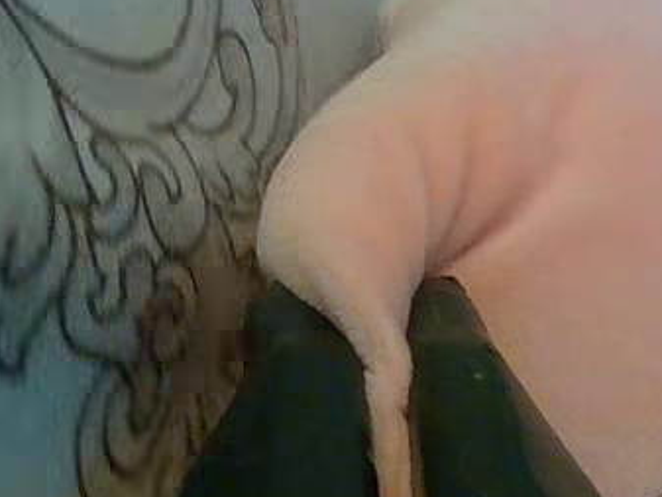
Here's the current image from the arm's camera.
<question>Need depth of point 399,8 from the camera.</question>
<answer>14.0 cm</answer>
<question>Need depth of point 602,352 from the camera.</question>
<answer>10.0 cm</answer>
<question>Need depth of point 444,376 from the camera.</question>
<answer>7.3 cm</answer>
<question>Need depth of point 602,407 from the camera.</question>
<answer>9.7 cm</answer>
